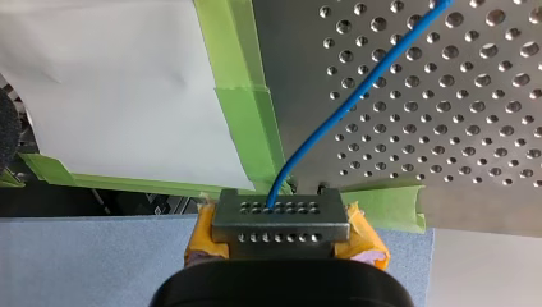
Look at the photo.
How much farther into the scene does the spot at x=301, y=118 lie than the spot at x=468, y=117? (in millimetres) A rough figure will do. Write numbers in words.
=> Forty millimetres
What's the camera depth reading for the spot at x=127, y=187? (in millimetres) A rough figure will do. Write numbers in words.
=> Four hundred fifty-six millimetres
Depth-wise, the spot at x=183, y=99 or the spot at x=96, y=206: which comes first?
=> The spot at x=183, y=99
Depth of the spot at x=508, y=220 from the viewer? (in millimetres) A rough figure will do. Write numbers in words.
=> Three hundred nineteen millimetres
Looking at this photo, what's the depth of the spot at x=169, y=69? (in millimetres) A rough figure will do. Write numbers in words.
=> Two hundred ninety-six millimetres
